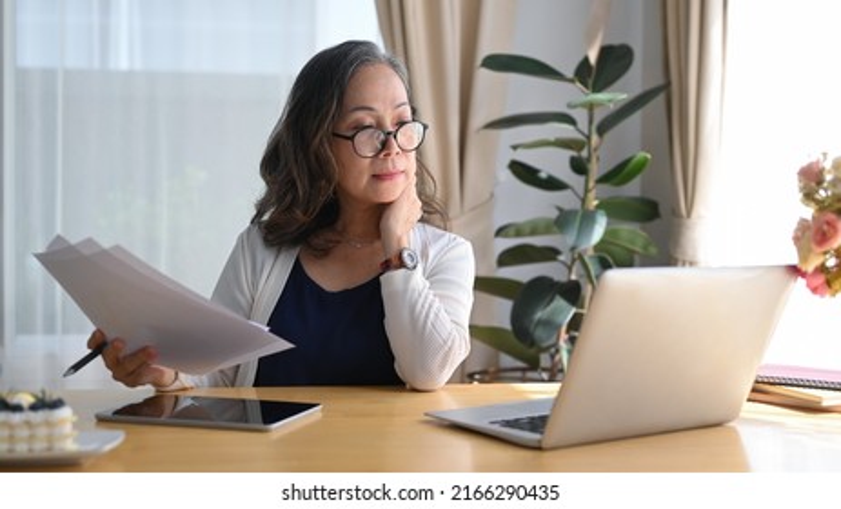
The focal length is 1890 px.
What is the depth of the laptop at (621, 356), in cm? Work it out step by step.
Opposite edges: (428, 413), (760, 367)
Physical size ≈ 32.7 cm
Size in the image = √((760 − 428)² + (413 − 367)²) = 335 px
Distance = focal length × physical size / size in the image = 1890 × 32.7 / 335 = 184.5 cm
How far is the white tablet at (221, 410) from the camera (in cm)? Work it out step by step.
Opposite edges: (96, 418), (320, 404)
Physical size ≈ 23.2 cm
Size in the image = √((320 − 96)² + (418 − 404)²) = 224 px
Distance = focal length × physical size / size in the image = 1890 × 23.2 / 224 = 195.8 cm
